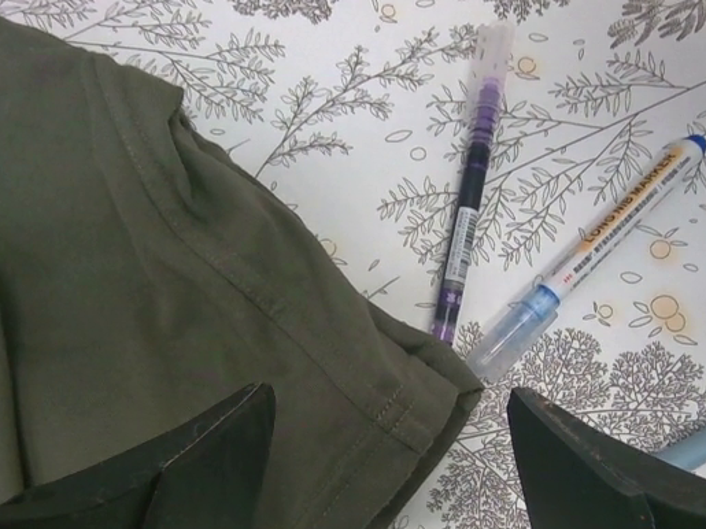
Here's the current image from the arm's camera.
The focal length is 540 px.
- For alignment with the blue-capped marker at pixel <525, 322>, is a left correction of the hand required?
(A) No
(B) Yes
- A
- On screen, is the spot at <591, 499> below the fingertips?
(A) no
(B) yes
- B
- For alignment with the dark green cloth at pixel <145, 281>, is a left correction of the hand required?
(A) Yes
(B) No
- A
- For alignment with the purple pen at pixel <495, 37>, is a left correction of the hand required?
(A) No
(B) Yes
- A
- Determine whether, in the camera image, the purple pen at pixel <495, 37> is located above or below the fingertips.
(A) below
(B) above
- B
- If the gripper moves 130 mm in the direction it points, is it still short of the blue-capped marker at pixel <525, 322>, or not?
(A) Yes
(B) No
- B
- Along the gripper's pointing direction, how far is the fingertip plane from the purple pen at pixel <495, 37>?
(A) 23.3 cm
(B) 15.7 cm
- B
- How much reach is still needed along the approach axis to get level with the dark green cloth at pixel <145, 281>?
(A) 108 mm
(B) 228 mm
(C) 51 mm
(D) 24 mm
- C
